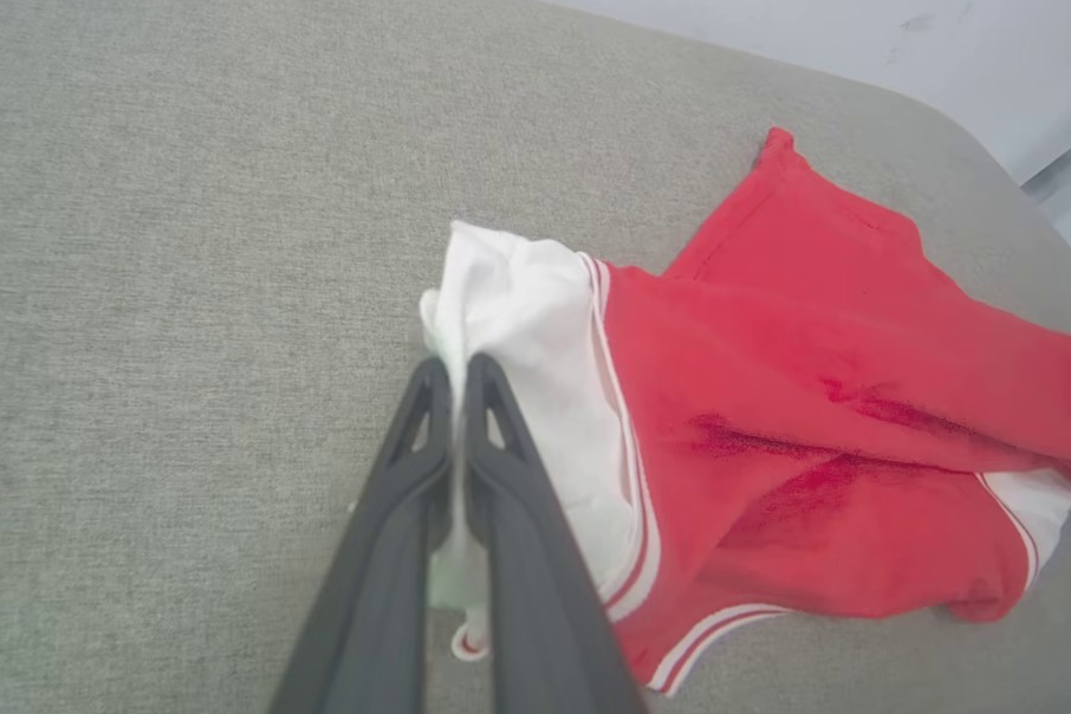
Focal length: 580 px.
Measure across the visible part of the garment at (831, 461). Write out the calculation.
Real size ≈ 24.3 cm
Endpoints: (747, 178), (878, 616)
Size in pixels = √((878 − 747)² + (616 − 178)²) = 457 px
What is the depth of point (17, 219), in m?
0.215
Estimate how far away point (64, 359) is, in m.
0.195
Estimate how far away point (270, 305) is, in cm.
22.7
